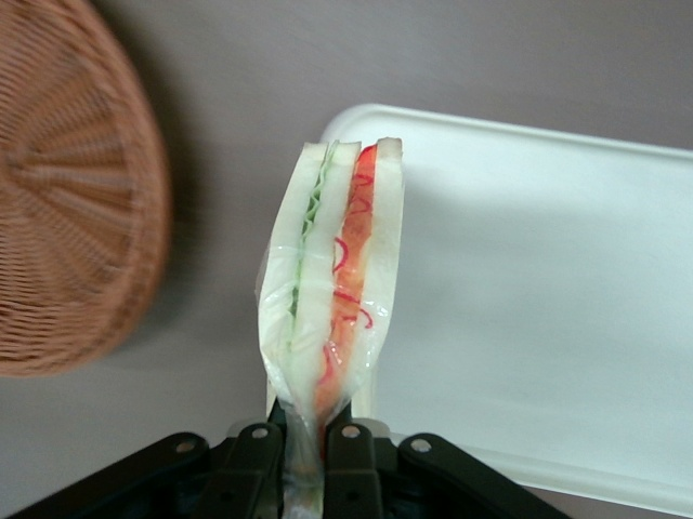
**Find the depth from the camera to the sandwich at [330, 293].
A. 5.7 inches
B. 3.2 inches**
A.

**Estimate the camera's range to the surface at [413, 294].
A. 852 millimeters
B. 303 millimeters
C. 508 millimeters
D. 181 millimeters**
B.

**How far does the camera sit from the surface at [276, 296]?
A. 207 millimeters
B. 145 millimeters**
B.

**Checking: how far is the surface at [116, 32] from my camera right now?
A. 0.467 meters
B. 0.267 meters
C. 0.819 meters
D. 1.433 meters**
B.

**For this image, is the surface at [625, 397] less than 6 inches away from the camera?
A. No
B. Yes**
A.

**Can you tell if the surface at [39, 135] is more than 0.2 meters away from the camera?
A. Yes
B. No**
A.

